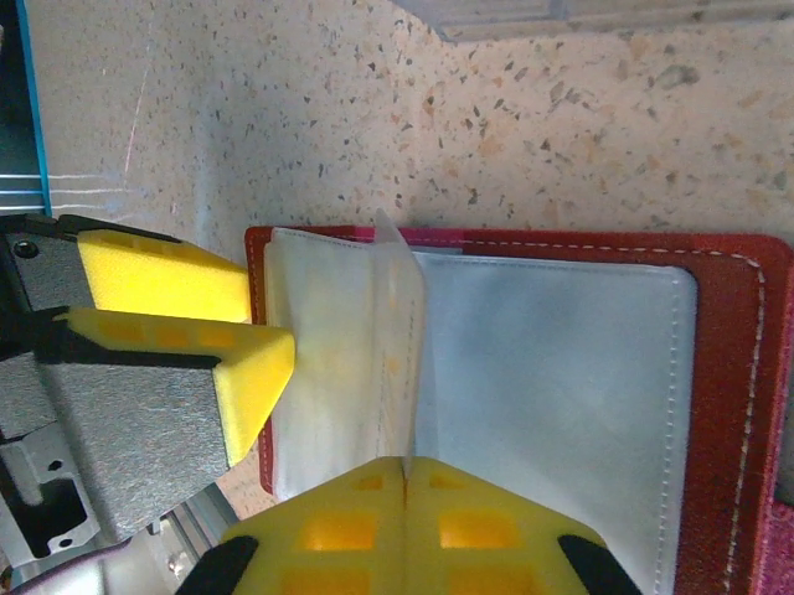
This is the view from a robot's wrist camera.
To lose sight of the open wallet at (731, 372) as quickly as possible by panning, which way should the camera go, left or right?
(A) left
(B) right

(A)

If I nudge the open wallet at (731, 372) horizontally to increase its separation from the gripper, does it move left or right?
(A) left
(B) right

(B)

